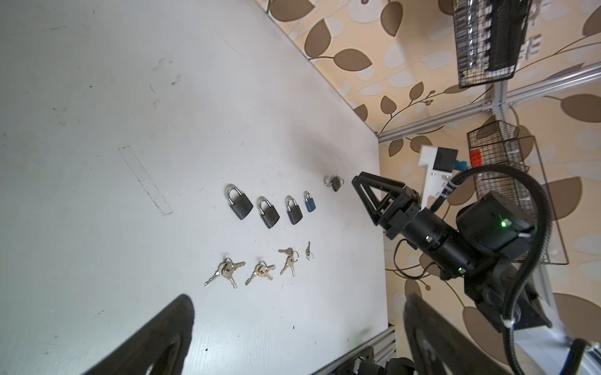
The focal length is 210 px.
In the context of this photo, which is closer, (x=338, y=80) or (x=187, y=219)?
(x=187, y=219)

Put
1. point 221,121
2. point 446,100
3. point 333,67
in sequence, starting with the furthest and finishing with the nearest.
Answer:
1. point 446,100
2. point 333,67
3. point 221,121

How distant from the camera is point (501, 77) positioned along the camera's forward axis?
42.7 cm

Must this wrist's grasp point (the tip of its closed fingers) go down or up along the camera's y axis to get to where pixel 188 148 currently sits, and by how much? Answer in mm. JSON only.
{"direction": "up", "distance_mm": 104}

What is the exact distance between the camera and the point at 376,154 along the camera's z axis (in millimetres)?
885

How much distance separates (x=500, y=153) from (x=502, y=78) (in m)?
0.356

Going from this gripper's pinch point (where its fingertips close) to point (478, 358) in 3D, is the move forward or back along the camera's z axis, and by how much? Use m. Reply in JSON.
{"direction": "back", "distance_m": 0.034}

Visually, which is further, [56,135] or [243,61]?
[243,61]

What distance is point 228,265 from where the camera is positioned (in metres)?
0.323

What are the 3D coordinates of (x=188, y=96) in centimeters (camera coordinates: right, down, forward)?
(-16.8, -12.8, 31.6)

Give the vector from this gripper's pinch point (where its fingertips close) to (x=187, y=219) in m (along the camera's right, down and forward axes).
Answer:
(-0.156, -0.009, 0.196)

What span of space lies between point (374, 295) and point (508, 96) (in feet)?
2.513

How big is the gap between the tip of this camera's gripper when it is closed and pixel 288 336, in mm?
368

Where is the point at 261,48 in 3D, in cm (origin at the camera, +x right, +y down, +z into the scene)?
(-8.3, -28.0, 45.0)

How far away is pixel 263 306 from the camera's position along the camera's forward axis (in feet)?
1.188

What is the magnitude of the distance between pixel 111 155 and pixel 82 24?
14.1 centimetres

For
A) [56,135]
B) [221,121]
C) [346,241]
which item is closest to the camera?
[56,135]

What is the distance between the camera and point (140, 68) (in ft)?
0.893

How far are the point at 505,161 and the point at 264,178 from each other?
2.511ft

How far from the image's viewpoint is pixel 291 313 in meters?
0.408

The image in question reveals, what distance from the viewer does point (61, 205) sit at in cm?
20.5

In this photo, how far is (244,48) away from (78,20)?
24.1 cm

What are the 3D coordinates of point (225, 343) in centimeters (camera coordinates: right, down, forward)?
(-10.9, 21.3, 30.5)

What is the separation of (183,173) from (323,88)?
1.598 ft

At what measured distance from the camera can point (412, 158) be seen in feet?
2.916

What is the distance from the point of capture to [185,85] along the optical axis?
314 mm

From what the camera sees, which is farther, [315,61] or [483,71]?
[315,61]
